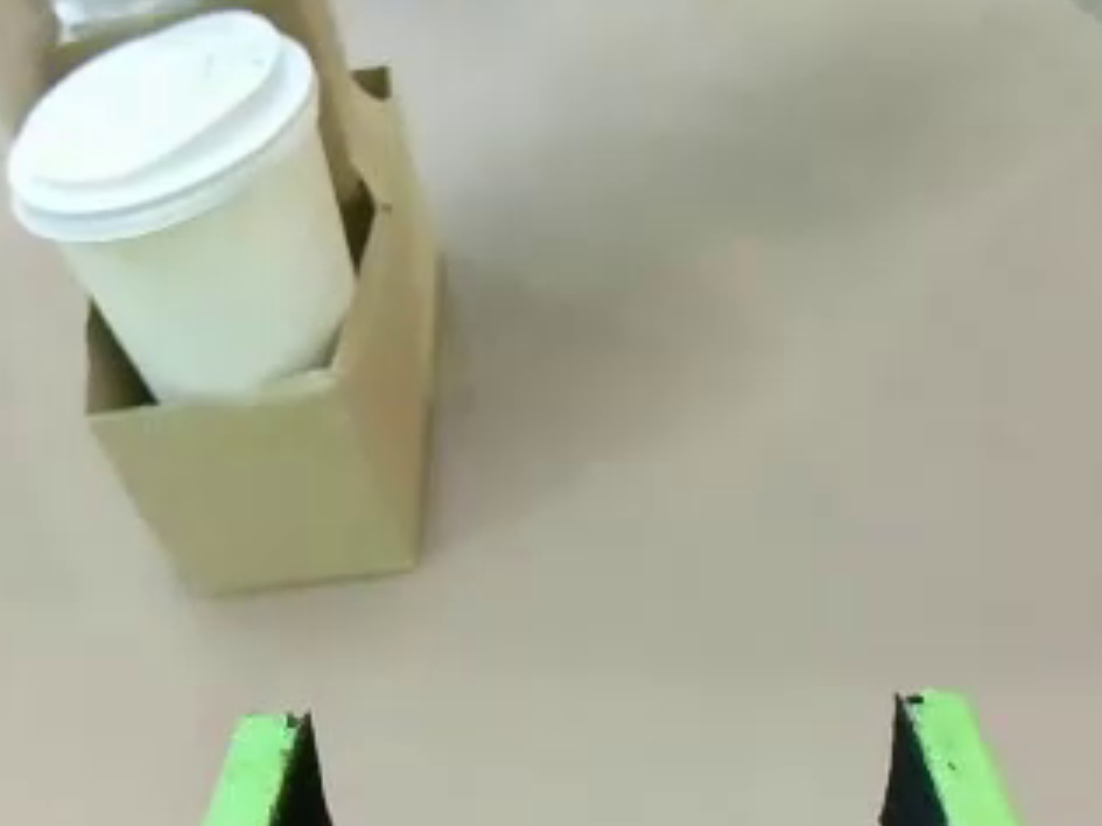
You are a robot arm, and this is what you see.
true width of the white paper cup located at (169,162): 7.7 cm
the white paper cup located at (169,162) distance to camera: 31.4 cm
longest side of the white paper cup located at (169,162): 10.8 cm
